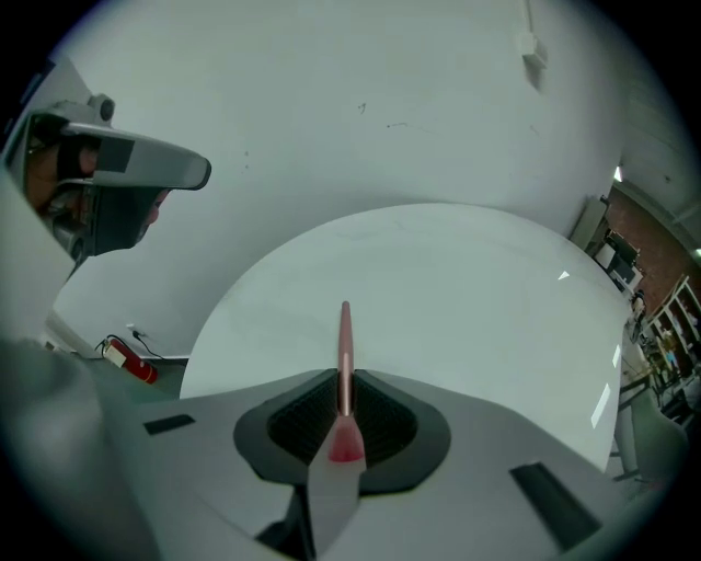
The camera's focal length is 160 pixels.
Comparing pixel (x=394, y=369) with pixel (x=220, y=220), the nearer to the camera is pixel (x=394, y=369).
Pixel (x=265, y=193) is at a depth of 32.5cm.
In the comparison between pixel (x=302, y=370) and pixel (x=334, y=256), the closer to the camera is pixel (x=302, y=370).
